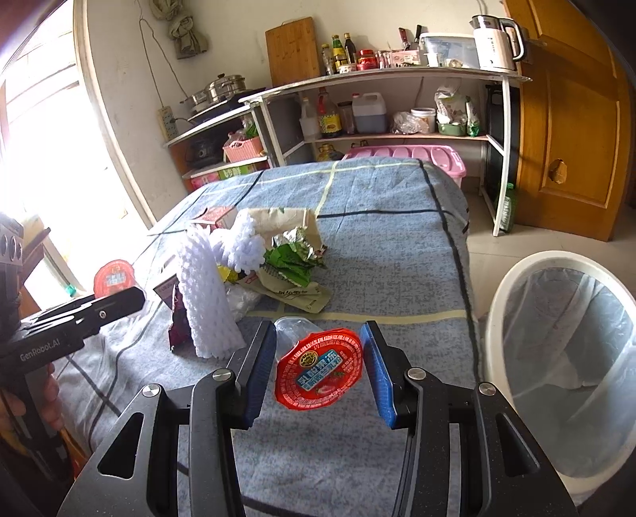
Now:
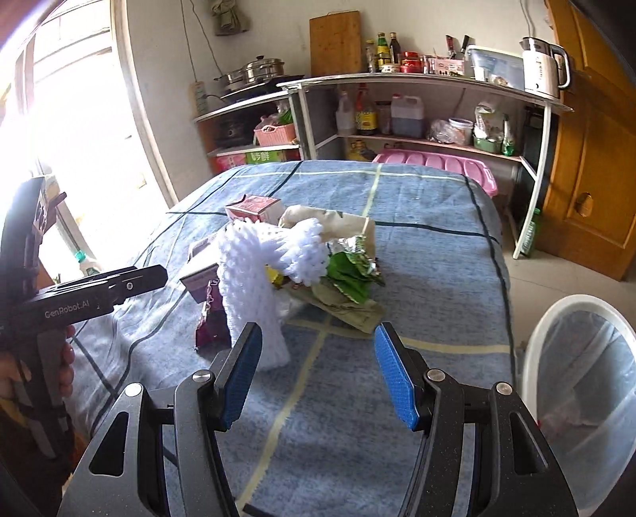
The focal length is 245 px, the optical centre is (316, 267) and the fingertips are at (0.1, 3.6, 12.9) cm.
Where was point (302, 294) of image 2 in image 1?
[254, 286]
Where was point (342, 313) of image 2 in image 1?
[290, 298]
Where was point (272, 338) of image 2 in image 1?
[228, 328]
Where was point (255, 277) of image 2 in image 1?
[206, 274]
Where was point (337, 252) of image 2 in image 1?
[281, 244]
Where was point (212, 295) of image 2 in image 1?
[176, 296]
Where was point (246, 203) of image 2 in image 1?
[207, 214]
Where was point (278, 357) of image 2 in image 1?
[233, 345]
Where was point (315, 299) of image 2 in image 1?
[265, 289]
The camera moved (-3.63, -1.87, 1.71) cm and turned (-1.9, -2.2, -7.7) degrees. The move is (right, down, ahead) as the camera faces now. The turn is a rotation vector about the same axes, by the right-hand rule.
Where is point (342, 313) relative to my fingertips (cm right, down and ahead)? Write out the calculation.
In image 1: (290, 298)
Lens distortion: small
Without the rotation = (290, 298) rotated by (1.9, 2.2, 7.7) degrees = (296, 287)
Shift in x = 296 − 342 = -46 px
Pixels from centre = 296 − 316 = -20 px
Depth = (focal length × move right − pixels from centre × move ahead) ÷ shift = (245 × (-3.63) − (-20) × 1.71) ÷ (-46) = (-889.35 − (-34.2)) ÷ (-46) = -855.15 ÷ (-46) = 18.6 cm
Right of the camera = (x − centre x) × depth ÷ focal length = (342 − 316) × 18.6 ÷ 245 = 2.0 cm
Down from the camera = (y − centre y) × depth ÷ focal length = (313 − 267) × 18.6 ÷ 245 = 3.5 cm
From the fingertips = (right, down, depth) − fingertips = (2.0, 3.5, 18.6) − (0.1, 3.6, 12.9) = (1.9, -0.1, 5.7) cm
Between the fingers? no
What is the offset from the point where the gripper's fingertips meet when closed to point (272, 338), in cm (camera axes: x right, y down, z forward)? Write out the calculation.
In image 1: (228, 328)
Lens distortion: too large to triangulate
Depth ≈ 15.2 cm
Right of the camera ≈ -2.8 cm
Down from the camera ≈ 4.6 cm
From the fingertips = (right, down, depth) − fingertips = (-2.8, 4.6, 15.2) − (0.1, 3.6, 12.9) = (-2.9, 1.0, 2.3) cm
Between the fingers? no
